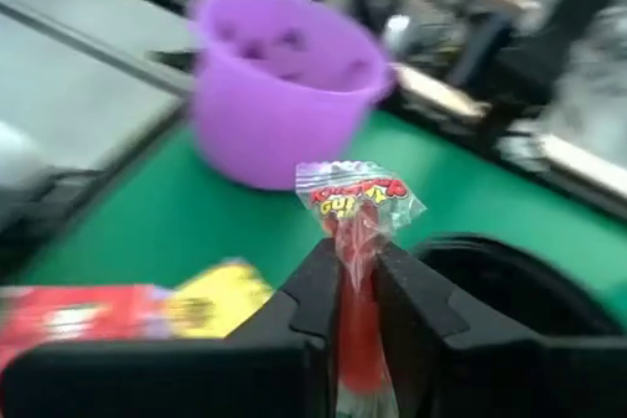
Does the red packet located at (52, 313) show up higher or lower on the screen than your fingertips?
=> Lower
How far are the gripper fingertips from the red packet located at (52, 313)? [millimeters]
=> 210 millimeters
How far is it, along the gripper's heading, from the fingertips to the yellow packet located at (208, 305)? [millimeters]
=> 133 millimeters
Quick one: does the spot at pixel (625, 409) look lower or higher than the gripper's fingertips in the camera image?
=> Lower
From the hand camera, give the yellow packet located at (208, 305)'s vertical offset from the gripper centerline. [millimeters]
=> Down by 112 millimeters
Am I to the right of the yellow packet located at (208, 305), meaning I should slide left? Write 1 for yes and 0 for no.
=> 1
